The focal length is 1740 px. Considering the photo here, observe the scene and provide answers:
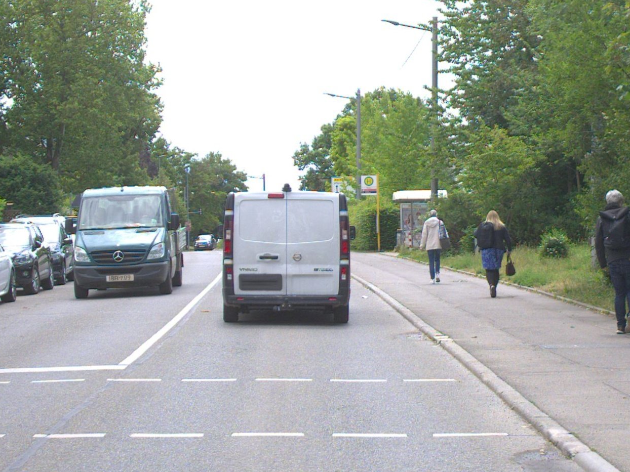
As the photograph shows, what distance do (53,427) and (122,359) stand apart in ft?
19.5

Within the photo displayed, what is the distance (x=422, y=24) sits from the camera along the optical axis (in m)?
66.1

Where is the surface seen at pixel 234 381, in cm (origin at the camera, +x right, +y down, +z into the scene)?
(-76, 136, 1628)

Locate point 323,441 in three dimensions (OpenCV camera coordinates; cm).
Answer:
(6, 140, 1193)

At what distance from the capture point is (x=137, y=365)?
59.0 feet

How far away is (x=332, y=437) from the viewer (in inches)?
484

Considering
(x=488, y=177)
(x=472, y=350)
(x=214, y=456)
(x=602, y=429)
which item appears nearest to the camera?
(x=214, y=456)

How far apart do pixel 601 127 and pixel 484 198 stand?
67.7 feet

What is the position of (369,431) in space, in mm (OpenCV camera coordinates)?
(396, 1416, 12604)

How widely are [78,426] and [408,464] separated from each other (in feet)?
10.1

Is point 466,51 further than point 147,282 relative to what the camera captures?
Yes

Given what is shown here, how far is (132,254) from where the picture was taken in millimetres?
35510

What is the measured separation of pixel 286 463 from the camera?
36.0 feet

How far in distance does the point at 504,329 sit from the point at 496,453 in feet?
38.5

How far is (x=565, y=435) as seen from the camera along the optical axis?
11.9 m

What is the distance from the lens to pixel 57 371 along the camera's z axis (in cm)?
1753

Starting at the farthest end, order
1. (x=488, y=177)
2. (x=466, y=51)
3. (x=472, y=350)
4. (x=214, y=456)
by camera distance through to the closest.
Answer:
(x=466, y=51) → (x=488, y=177) → (x=472, y=350) → (x=214, y=456)

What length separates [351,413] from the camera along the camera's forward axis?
542 inches

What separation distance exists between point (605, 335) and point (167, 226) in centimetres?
1590

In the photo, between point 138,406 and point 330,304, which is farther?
point 330,304

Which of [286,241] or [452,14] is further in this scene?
[452,14]

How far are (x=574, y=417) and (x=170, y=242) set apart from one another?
2325 centimetres

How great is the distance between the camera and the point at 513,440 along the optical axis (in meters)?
12.0
